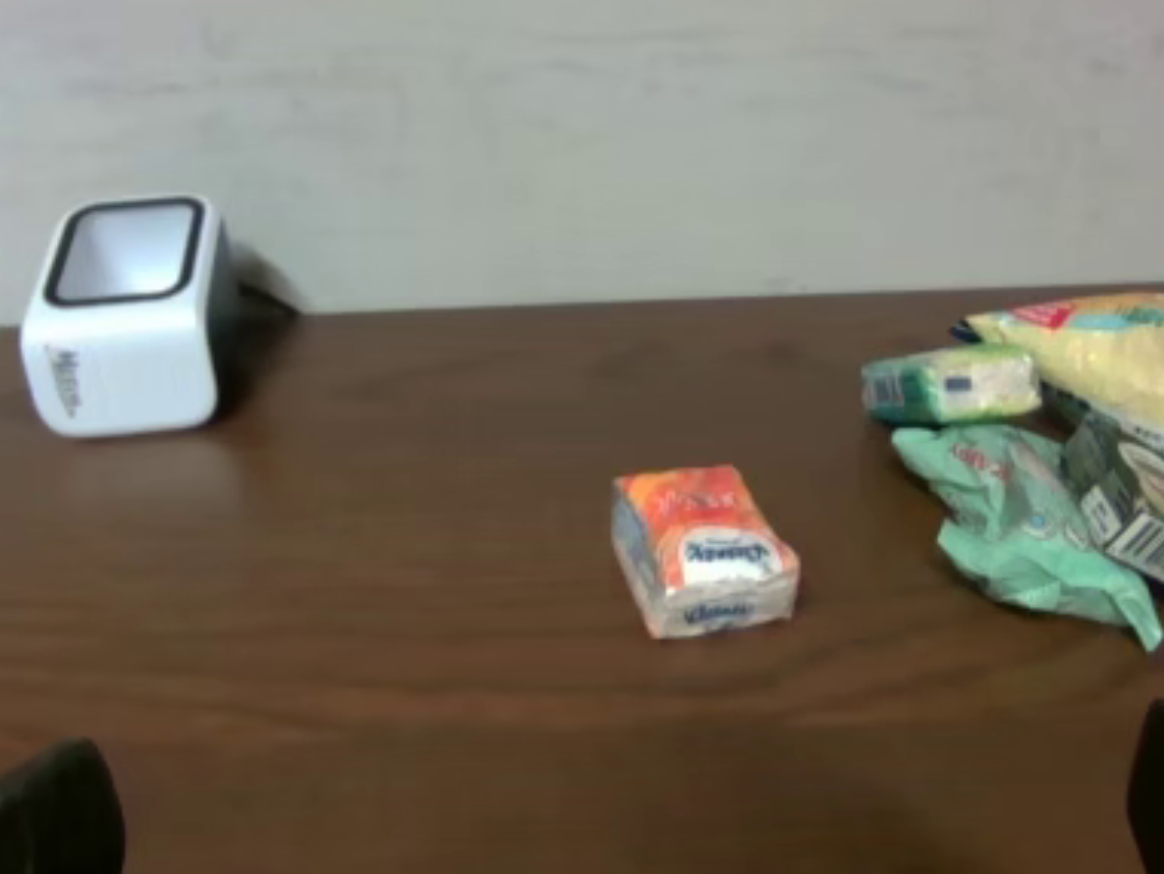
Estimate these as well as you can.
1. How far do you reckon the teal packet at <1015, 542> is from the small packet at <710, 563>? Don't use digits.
Twelve centimetres
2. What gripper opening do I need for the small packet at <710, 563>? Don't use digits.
Six centimetres
